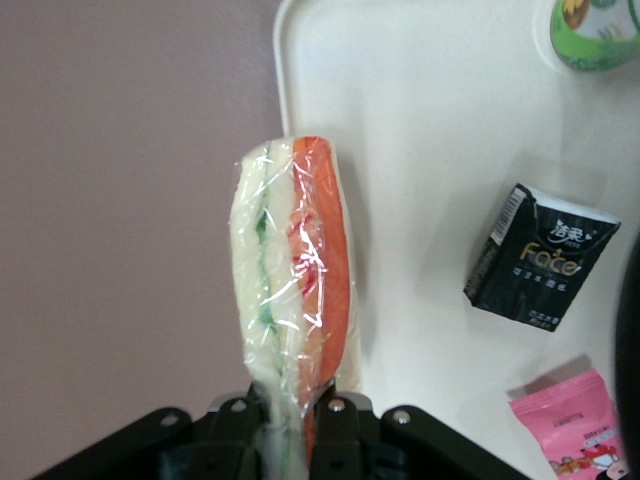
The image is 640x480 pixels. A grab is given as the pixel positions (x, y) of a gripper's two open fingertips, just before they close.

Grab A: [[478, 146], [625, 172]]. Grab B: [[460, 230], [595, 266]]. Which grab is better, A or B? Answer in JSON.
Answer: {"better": "B", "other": "misses"}

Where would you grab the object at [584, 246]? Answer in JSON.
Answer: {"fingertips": [[462, 216], [596, 271]]}

